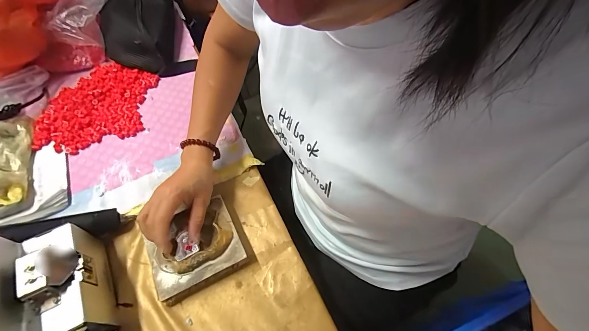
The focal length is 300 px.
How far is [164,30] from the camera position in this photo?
0.639 meters

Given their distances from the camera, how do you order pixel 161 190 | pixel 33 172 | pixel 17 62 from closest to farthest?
pixel 161 190
pixel 33 172
pixel 17 62

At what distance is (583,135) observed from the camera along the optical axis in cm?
12.3

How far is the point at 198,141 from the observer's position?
1.389 ft

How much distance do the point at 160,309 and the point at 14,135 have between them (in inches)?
16.33

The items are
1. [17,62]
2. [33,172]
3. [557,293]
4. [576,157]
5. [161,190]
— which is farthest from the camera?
[17,62]

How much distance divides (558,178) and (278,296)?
331 mm

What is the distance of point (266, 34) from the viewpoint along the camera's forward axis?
27.1cm

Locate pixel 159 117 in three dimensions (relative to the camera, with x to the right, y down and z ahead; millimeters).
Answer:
(-250, -89, 556)

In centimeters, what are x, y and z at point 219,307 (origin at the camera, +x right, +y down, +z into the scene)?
(-9.6, 18.2, 38.4)

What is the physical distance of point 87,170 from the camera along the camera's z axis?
19.73 inches

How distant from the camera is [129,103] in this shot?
1.883ft

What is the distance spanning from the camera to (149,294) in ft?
1.293

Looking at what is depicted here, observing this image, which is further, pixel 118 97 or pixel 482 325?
pixel 118 97

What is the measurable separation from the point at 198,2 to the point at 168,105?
0.866 m

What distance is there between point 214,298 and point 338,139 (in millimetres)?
287

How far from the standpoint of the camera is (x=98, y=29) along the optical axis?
2.036 feet

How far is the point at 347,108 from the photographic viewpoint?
218 mm

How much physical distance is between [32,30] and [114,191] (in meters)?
0.370

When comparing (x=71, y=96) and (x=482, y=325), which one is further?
(x=71, y=96)

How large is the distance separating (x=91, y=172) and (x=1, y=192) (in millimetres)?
115

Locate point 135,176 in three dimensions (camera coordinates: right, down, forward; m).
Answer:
(-0.259, 0.018, 0.488)
